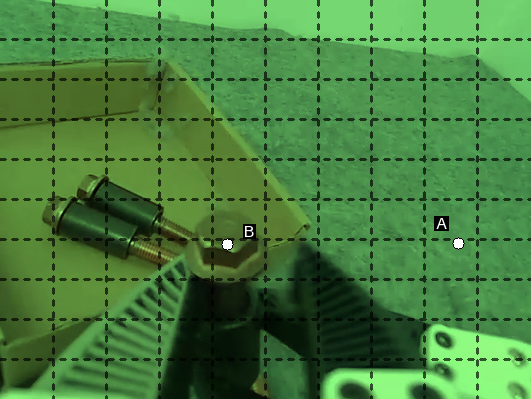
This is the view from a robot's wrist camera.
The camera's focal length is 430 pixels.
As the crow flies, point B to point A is 31.8 cm.
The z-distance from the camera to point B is 11.2 cm.
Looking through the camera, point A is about 37.4 cm away.
